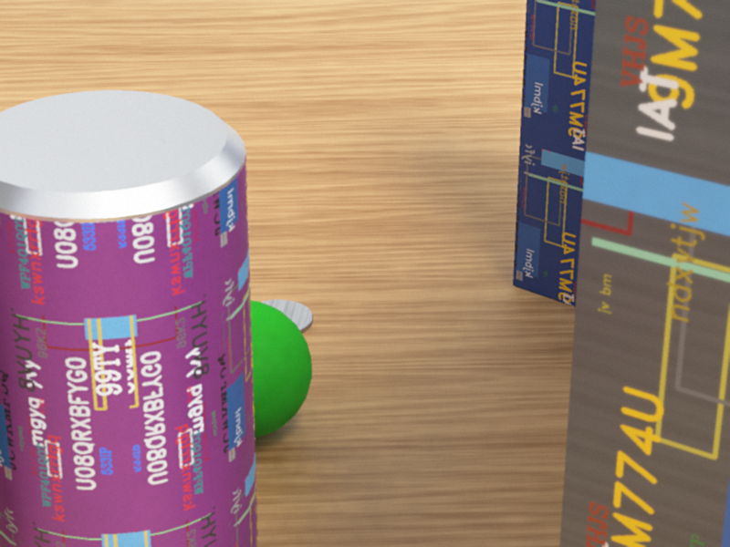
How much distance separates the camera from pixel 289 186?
0.666 meters

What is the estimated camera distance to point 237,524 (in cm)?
43.0

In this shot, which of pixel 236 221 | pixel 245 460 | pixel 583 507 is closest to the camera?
pixel 583 507

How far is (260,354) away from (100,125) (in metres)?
0.106

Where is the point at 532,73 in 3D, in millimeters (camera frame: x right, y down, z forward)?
(53, -63, 557)

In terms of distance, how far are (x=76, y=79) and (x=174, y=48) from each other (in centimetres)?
5.4

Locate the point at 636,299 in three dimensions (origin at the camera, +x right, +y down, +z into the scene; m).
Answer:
(0.046, 0.004, 0.301)

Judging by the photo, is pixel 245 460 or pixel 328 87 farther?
pixel 328 87

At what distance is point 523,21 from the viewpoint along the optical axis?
0.829 m

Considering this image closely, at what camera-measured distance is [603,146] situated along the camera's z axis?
293 millimetres

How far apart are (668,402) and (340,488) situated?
19.7 centimetres

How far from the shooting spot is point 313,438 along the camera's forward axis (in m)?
0.512

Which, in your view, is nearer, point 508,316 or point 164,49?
point 508,316

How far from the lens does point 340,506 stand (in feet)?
1.584

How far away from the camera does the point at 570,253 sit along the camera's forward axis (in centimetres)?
57.5

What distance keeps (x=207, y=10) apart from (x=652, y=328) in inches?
22.41

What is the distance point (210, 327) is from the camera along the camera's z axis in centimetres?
39.7

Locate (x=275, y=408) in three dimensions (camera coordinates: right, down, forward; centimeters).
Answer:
(-2.5, 3.8, 49.4)

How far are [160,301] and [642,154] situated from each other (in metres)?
0.133

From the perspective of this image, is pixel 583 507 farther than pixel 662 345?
Yes

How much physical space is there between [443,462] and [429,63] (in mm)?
314

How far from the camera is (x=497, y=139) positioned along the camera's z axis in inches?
27.77

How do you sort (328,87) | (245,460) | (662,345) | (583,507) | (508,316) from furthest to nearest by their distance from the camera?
(328,87)
(508,316)
(245,460)
(583,507)
(662,345)
